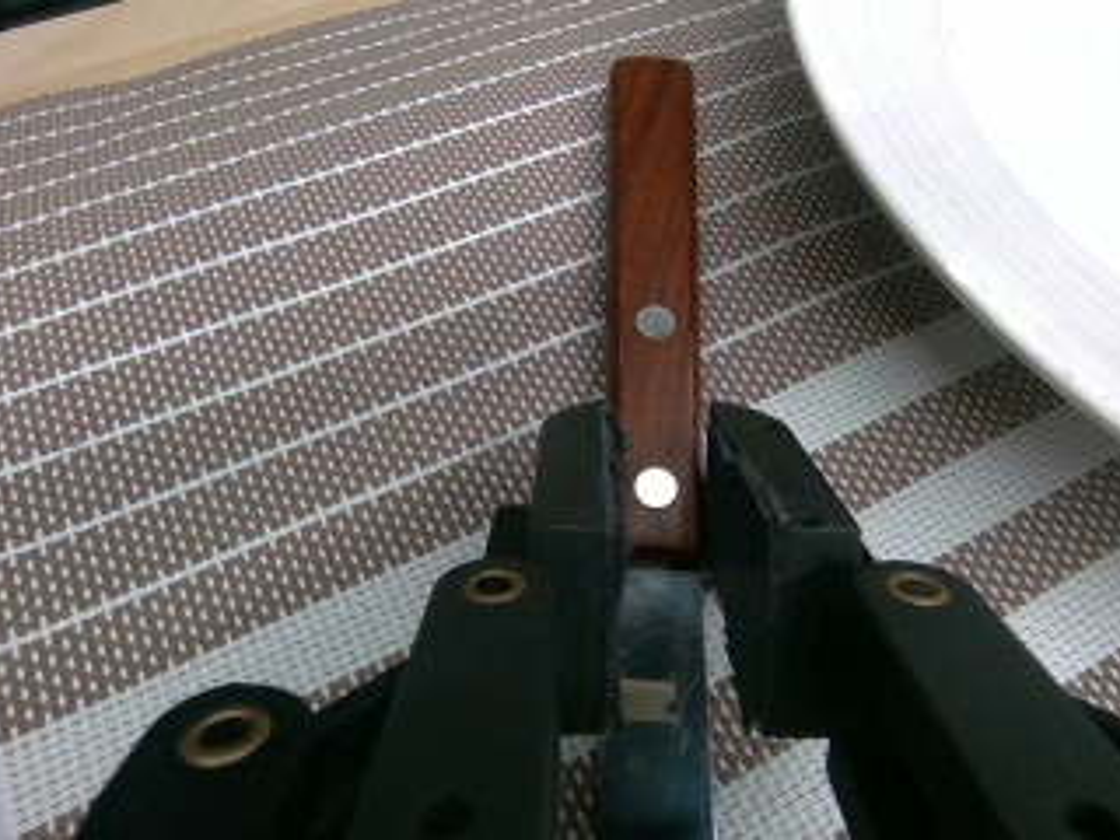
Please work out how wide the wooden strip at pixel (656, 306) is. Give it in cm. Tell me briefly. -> Maybe 1.1 cm.
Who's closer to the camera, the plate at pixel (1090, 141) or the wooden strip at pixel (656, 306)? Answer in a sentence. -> The wooden strip is the nearer one.
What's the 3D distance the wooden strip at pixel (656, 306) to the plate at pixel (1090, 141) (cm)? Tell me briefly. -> Approximately 10.4 cm.
